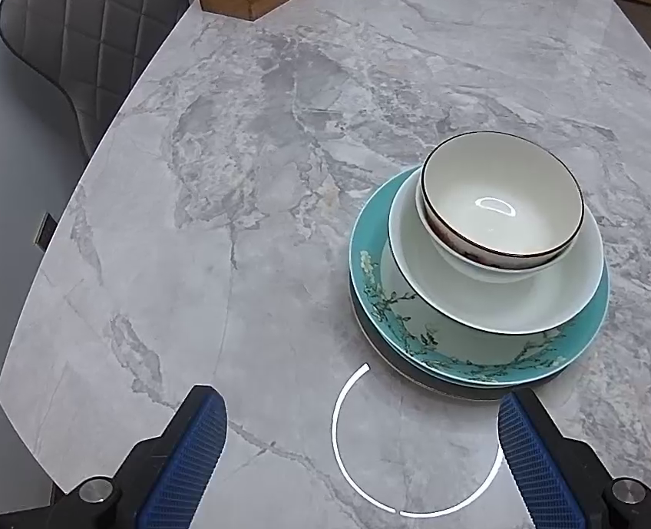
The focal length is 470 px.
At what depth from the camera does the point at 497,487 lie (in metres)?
0.310

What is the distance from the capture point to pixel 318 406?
36.0 centimetres

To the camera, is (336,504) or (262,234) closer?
(336,504)

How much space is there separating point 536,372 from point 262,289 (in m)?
0.240

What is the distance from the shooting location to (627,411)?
328 millimetres

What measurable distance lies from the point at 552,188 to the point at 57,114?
110.1cm

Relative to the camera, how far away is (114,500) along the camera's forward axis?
82 mm

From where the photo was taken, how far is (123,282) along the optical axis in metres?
0.434

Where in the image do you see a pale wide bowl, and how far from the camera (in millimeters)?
[530, 303], 309 millimeters

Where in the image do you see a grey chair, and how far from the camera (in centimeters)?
(92, 19), 78.8 centimeters

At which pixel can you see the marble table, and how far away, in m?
[299, 104], 0.550 m

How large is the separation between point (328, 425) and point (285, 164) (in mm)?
274

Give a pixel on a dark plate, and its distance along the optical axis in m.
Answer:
[437, 384], 0.345 m

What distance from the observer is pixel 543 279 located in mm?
312

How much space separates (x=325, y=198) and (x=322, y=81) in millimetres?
199

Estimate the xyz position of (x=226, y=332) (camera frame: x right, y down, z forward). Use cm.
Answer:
(-8.5, 5.8, 40.0)

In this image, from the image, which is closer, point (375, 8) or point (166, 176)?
point (166, 176)

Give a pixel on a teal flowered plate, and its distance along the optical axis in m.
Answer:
(414, 334), 0.347 m

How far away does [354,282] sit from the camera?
0.373 meters

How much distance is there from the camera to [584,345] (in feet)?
1.027

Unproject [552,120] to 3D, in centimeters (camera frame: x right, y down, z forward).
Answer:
(27.3, -17.7, 51.3)

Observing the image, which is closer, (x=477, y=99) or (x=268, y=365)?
(x=268, y=365)
